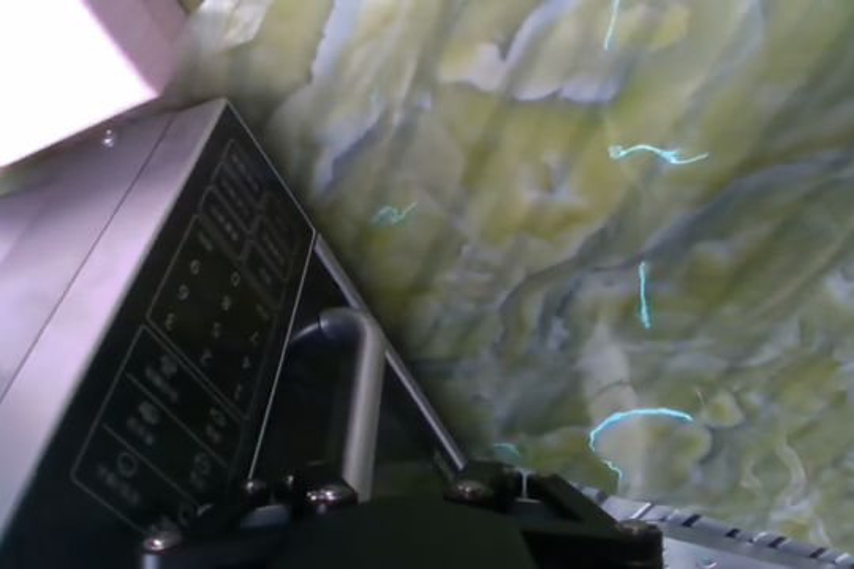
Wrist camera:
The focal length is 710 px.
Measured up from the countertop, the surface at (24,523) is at 8.7 inches.
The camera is 11.8 inches above the countertop.
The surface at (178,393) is 6.4 inches above the countertop.
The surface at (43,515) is 8.5 inches above the countertop.
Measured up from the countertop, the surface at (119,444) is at 7.4 inches.
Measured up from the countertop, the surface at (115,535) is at 8.3 inches.
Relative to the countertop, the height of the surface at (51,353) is 6.7 inches.
